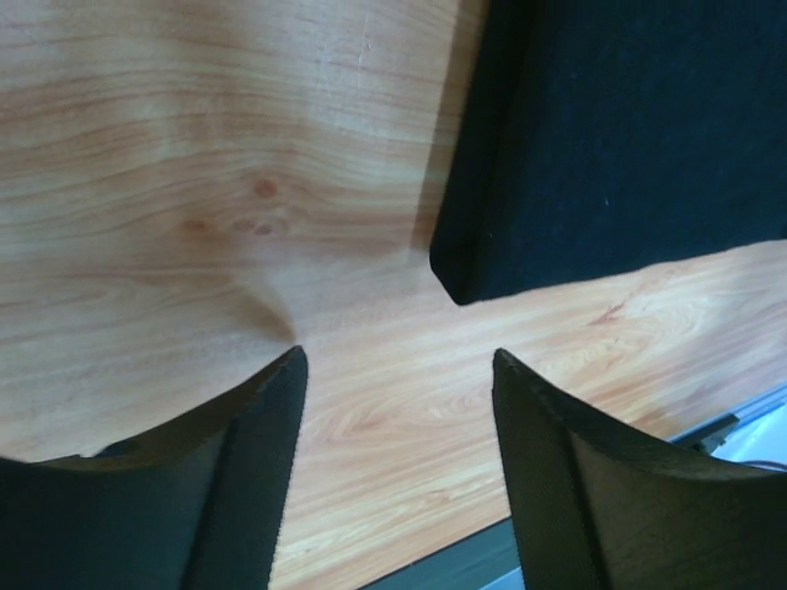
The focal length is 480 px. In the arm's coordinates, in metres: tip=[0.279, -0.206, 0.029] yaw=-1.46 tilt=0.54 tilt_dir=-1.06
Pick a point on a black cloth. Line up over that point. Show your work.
Black cloth: at (621, 148)
Going straight down, the gripper lands at: (368, 324)
Gap right in the image ≈ 0.076 m
Gap up in the image ≈ 0.056 m
Image right, in the arm's axes = (cos(yaw), sin(yaw)) = (cos(-1.46), sin(-1.46)) = (0.111, -0.994)
Image up, in the arm's axes = (-sin(yaw), cos(yaw)) = (0.994, 0.111)
Move = gap right × image right + gap up × image up = 0.076 × (0.111, -0.994) + 0.056 × (0.994, 0.111) = (0.064, -0.069) m
Target = tip + move = (0.279, -0.206) + (0.064, -0.069) = (0.343, -0.275) m
Distance to move = √(0.064² + (-0.069)²) = 0.094 m
Lined up already (within 0.02 m)? 0.094 ≥ 0.02, so no
